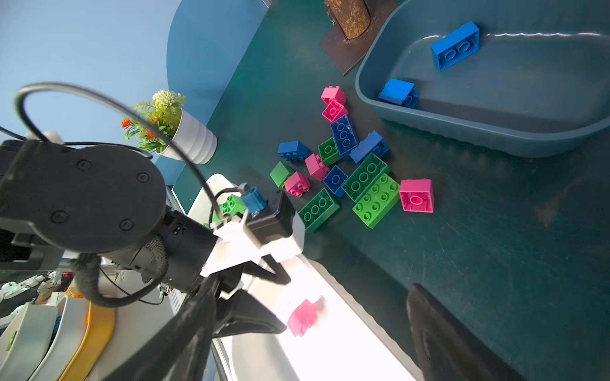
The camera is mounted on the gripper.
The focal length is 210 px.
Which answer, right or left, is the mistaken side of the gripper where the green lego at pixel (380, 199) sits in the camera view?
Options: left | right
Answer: left
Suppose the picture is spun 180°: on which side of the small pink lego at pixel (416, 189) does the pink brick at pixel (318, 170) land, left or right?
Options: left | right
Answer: right
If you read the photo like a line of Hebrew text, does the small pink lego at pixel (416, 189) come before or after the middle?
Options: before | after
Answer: before
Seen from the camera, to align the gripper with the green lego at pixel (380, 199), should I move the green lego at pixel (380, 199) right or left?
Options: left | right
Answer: left
